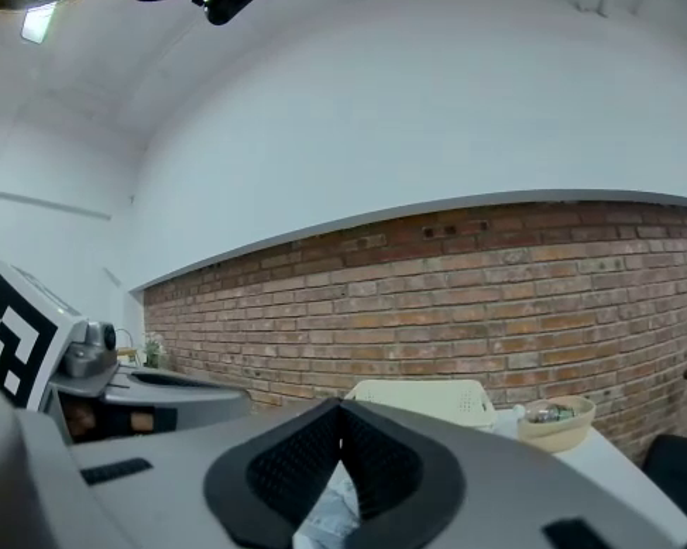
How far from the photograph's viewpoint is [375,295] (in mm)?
750

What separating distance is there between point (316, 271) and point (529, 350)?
2.687 feet

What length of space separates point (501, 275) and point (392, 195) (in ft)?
1.425

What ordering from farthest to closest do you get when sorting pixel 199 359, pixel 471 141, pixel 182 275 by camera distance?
pixel 182 275, pixel 199 359, pixel 471 141

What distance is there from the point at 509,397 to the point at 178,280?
1882 mm

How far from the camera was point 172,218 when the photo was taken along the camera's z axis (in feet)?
3.676

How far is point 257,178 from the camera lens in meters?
0.852

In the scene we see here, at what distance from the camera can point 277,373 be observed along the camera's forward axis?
0.867 meters

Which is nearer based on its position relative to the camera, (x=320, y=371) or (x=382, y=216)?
(x=382, y=216)

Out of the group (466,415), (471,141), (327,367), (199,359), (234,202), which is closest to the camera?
(466,415)

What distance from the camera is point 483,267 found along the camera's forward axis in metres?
0.625

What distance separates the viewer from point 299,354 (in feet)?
2.738

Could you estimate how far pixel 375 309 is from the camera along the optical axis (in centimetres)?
74.3

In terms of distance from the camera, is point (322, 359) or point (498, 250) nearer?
point (498, 250)

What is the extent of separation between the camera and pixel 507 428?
1.347 ft

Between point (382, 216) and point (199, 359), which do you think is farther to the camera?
point (199, 359)

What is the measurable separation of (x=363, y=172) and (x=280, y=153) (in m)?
0.398

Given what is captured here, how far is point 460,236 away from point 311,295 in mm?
597

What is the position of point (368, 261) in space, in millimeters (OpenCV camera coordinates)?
(92, -47, 775)

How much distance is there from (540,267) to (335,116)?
91.5 centimetres

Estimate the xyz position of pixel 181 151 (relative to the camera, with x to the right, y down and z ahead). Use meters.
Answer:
(-1.146, -0.903, 1.221)

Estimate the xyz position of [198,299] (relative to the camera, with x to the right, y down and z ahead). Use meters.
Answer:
(-0.880, 0.137, 1.144)

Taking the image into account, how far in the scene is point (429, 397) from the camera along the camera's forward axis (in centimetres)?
53.3
